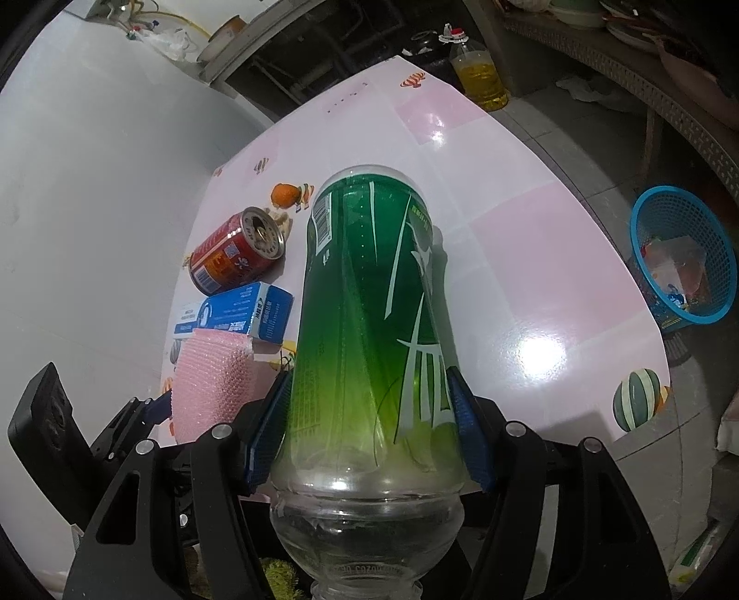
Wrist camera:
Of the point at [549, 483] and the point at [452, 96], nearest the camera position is the point at [549, 483].
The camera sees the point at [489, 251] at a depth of 6.0 in.
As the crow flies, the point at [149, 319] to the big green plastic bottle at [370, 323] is 20.8 in.
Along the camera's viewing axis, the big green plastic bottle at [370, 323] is 3.7 in out.
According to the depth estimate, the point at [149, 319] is 16.7 in from the camera.
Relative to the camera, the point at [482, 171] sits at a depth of 6.9 in.
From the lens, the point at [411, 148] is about 8.9 in away.
